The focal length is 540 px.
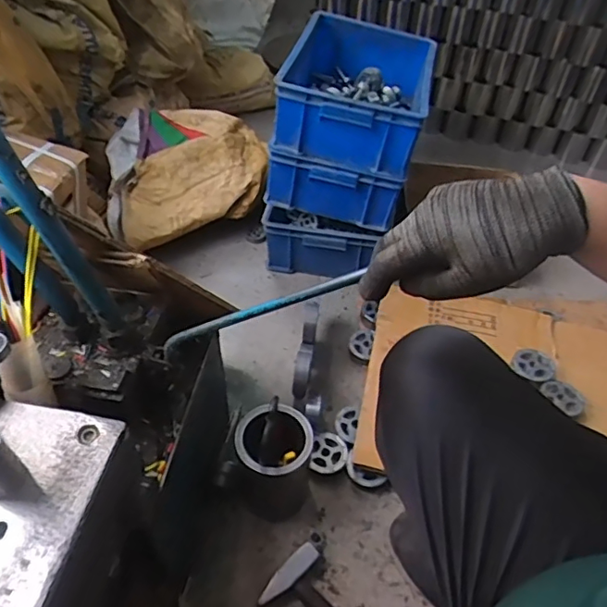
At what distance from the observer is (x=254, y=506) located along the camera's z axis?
3.037 feet

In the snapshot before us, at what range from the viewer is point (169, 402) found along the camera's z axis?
0.771 metres

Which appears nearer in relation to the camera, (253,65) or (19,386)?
(19,386)

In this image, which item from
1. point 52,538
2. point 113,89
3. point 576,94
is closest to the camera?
point 52,538

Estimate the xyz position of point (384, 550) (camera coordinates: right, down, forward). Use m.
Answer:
(0.134, 0.408, 0.895)

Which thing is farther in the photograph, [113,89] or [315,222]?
[113,89]

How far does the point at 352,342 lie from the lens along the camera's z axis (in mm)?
1163

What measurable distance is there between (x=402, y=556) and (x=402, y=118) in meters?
0.775

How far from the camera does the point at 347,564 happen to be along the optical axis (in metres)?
0.878

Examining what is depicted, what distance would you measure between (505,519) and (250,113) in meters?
1.681

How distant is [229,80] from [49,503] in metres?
1.641

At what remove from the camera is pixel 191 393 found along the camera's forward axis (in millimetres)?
793

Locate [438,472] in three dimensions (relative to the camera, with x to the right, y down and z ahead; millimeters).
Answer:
(130, 163, 522)

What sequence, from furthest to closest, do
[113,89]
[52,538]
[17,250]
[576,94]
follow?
[576,94] > [113,89] > [17,250] > [52,538]

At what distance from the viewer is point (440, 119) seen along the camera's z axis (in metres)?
1.833

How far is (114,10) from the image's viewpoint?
1.422 metres

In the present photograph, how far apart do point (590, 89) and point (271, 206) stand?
1.144 metres

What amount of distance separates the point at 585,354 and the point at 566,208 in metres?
0.903

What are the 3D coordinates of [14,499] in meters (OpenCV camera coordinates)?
(-0.254, 0.172, 0.476)

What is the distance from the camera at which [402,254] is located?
404 millimetres

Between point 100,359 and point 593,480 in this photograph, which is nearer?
point 593,480

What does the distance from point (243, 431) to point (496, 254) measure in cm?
56.2

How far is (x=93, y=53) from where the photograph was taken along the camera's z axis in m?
1.314
